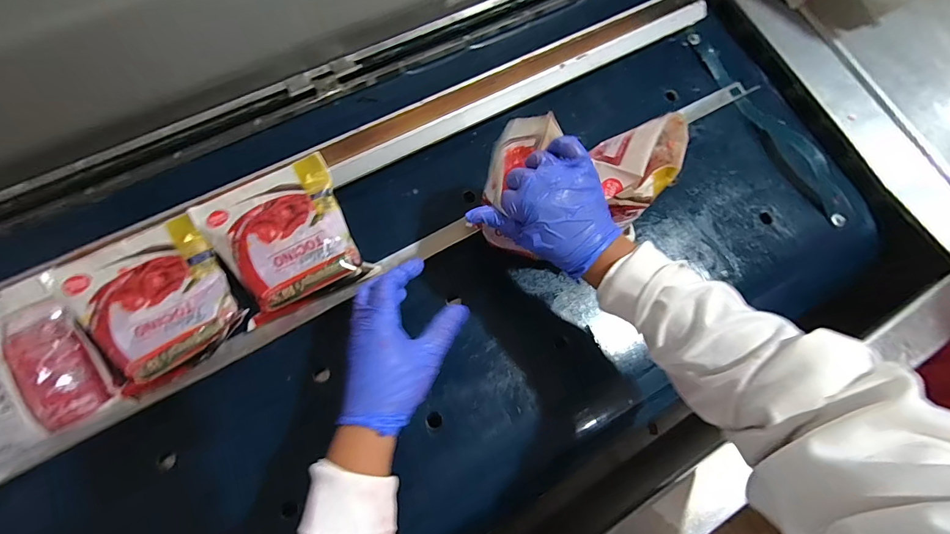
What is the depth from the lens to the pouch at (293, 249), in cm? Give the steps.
Edges: (198, 229), (328, 167)
Actual size across the line of sight: about 15.9 cm
Apparent size = sqrt((328 - 198)^2 + (229 - 167)^2) = 144 px
Focal length: about 410 px
Distance = focal length * actual size / apparent size = 410 * 15.9 / 144 = 45.3 cm
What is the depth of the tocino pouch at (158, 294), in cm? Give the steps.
Edges: (90, 337), (218, 258)
Actual size across the line of sight: about 15.6 cm
Apparent size = sqrt((218 - 90)^2 + (337 - 258)^2) = 150 px
Distance = focal length * actual size / apparent size = 410 * 15.6 / 150 = 42.6 cm
